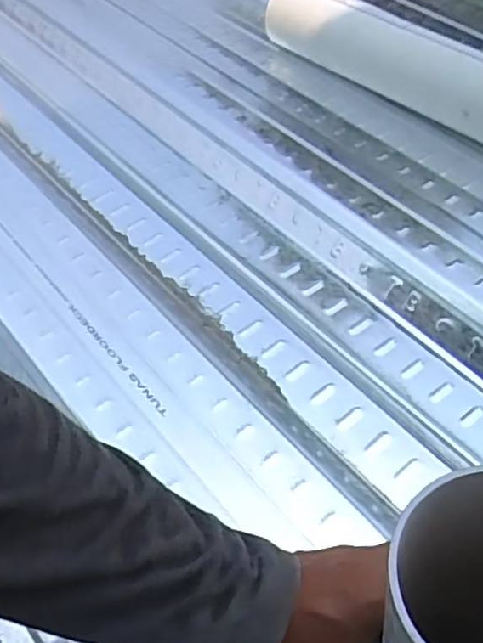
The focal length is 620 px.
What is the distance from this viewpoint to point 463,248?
0.61 m

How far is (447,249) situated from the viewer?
2.007 ft

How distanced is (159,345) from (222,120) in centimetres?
36.2

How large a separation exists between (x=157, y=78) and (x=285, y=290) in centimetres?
39.4

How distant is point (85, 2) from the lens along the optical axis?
1055mm

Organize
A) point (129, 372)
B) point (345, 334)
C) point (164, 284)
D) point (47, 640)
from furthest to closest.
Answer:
point (164, 284) > point (345, 334) > point (129, 372) > point (47, 640)

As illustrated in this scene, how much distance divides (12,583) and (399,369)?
0.40 m

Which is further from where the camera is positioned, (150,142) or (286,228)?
(150,142)

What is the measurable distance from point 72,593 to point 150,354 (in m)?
0.28

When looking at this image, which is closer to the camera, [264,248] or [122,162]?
[264,248]

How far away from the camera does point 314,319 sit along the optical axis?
627 mm

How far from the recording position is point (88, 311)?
1.947ft

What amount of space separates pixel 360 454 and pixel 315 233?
0.27 metres

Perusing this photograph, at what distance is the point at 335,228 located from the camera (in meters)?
0.67

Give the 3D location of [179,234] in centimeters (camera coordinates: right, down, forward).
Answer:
(-7.0, -9.9, 71.8)

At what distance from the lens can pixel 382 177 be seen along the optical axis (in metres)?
0.71

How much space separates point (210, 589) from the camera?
1.048 ft

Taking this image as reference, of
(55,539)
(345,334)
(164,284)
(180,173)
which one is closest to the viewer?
(55,539)

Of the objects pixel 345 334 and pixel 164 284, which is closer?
pixel 345 334

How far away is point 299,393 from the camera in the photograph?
0.56 metres

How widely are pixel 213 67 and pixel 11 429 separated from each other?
2.330 feet

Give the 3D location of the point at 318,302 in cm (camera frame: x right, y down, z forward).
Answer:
(8.0, -1.8, 63.8)

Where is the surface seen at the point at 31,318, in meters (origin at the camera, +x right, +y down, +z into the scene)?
(-0.199, -0.001, 0.592)
